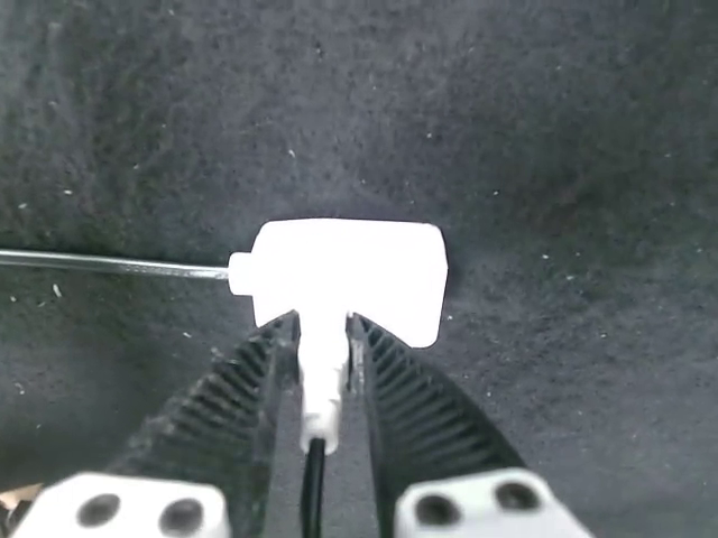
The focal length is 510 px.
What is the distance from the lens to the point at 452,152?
12.3cm

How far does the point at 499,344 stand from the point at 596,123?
2.80 inches

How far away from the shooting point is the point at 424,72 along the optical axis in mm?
112

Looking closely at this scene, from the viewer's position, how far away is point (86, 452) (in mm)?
193

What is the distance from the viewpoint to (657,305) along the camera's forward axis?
148 mm

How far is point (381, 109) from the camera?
117 mm

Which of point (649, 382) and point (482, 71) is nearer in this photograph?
point (482, 71)

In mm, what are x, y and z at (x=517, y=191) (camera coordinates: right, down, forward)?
(41, -18, 128)

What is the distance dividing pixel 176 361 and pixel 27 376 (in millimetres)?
52

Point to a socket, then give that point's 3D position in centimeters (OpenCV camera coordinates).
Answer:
[359,270], at (0.2, 0.2, 13.4)

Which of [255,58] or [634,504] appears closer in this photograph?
[255,58]

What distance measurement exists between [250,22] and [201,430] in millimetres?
82

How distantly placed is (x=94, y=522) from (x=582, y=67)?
0.405ft

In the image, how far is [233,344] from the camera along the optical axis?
16.0 cm

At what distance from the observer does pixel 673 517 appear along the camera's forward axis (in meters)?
0.21

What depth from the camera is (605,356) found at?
16.1 centimetres

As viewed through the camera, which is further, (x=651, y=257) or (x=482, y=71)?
(x=651, y=257)

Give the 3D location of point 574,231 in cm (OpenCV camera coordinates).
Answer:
(5.8, -0.8, 13.5)
